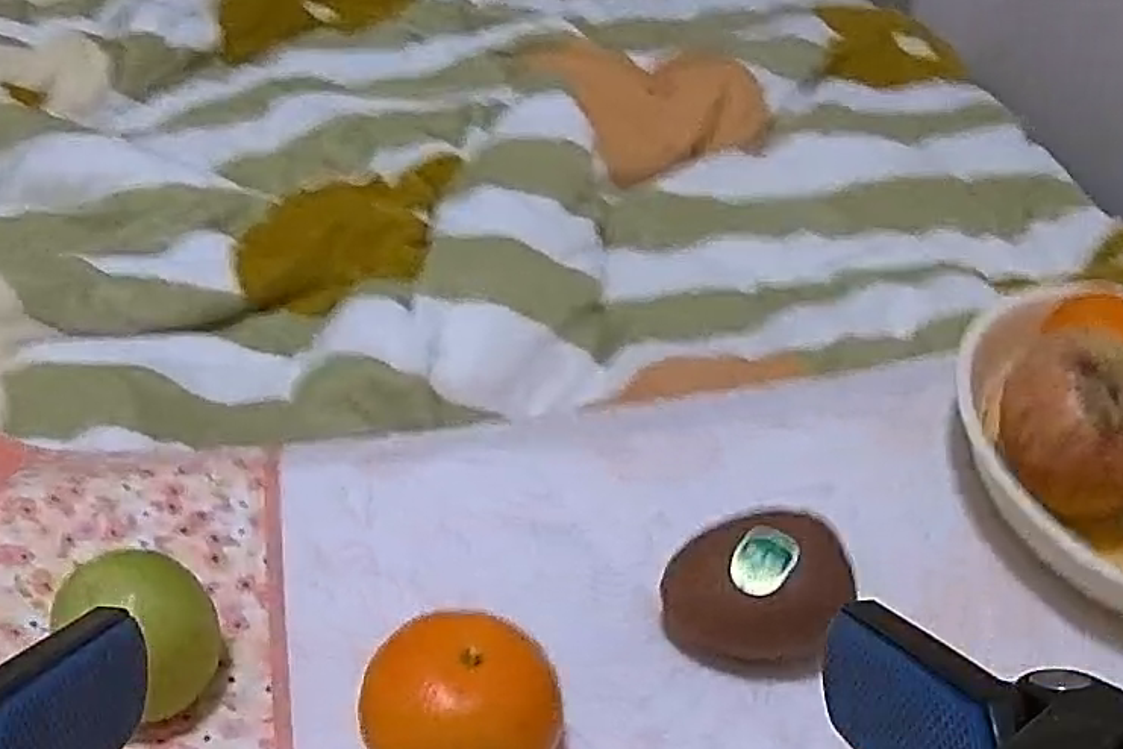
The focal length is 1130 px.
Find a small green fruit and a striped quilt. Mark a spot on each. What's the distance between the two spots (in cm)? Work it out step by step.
Small green fruit: at (194, 636), depth ≈ 32.4 cm
Striped quilt: at (152, 191), depth ≈ 86.6 cm
Difference across the image ≈ 28.0 cm
Depth difference = 86.6 − 32.4 = 54.2 cm
Total distance = √(difference across the image² + depth difference²) = √(28.0² + 54.2²) = 61.0 cm
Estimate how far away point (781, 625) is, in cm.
33.4
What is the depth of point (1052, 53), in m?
1.170
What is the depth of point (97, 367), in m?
0.721
